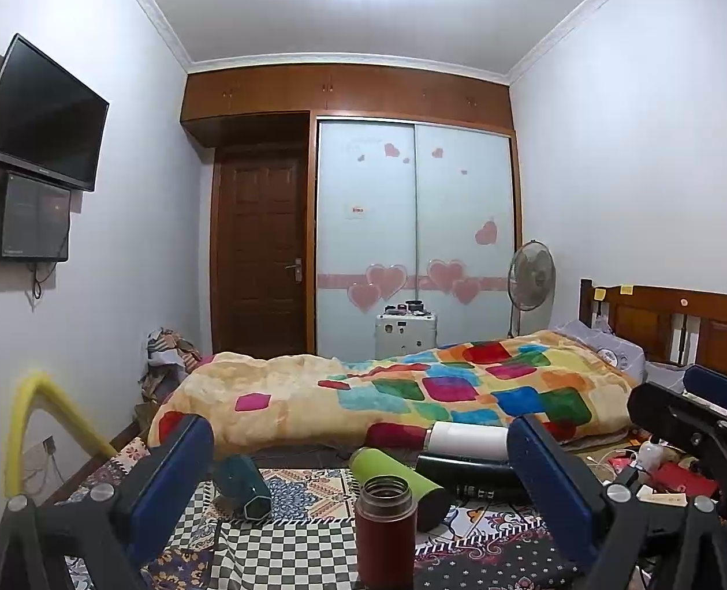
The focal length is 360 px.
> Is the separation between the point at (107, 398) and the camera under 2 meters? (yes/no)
Yes.
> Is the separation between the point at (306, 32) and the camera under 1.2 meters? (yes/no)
No.
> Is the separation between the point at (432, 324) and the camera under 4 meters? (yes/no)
Yes.
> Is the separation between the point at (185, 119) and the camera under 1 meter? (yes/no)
No.
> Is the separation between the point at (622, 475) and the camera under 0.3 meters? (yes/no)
No.
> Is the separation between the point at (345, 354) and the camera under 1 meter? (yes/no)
No.
